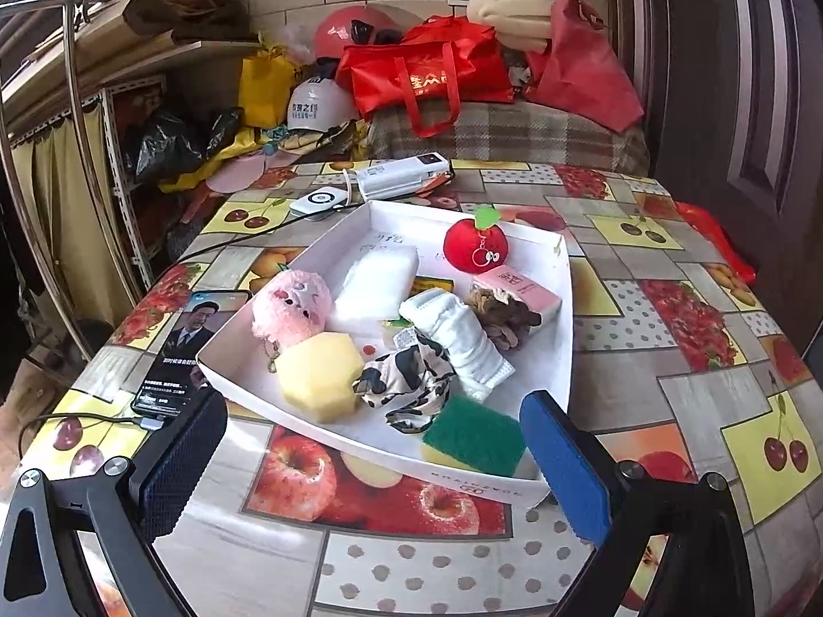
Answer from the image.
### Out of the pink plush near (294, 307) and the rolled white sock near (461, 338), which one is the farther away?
pink plush

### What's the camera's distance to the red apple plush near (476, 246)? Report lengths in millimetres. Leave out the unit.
353

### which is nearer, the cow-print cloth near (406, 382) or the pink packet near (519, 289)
cow-print cloth

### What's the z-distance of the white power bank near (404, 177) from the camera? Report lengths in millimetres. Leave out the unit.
550

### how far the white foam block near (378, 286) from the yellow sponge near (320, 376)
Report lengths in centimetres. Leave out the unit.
9.4

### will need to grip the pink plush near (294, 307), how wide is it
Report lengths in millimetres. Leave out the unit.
73

